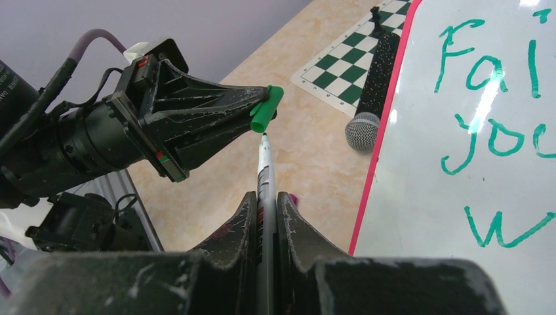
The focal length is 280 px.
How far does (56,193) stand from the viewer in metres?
0.24

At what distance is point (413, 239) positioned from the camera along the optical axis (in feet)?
0.79

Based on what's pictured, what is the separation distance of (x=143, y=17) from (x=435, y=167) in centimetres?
62.4

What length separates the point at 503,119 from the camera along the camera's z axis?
0.608 feet

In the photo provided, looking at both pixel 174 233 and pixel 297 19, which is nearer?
pixel 174 233

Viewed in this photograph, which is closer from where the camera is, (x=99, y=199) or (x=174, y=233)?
(x=99, y=199)

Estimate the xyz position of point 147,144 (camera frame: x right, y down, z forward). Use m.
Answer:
(-0.093, -0.011, 0.201)

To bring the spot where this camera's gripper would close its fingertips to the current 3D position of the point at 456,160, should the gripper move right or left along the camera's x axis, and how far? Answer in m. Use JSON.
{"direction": "right", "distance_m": 0.137}

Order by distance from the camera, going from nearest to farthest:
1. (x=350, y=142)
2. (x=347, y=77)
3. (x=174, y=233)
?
1. (x=350, y=142)
2. (x=174, y=233)
3. (x=347, y=77)

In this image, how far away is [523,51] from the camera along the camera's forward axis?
0.568ft

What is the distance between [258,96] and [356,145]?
22.6 cm

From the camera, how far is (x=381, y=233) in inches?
10.34

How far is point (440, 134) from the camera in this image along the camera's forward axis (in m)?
0.21

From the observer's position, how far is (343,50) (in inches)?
22.04

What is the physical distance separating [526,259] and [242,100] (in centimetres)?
21.9

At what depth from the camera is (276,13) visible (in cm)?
75.4

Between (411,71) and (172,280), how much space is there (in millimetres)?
239

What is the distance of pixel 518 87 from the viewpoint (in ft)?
0.58

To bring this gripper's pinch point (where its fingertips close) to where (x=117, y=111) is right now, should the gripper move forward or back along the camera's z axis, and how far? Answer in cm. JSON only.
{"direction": "forward", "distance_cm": 3.4}

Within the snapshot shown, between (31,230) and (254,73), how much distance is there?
484mm

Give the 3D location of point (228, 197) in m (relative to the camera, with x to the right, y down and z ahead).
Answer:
(-0.081, 0.062, 0.462)

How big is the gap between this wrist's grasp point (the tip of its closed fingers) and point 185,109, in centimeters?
10.5

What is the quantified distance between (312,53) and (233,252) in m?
0.59

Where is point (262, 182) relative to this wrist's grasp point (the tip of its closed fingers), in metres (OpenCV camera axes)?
(-0.004, -0.008, 0.005)

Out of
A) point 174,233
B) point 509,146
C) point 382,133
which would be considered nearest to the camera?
point 509,146

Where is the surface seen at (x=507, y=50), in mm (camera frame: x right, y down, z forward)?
(146, -70, 178)
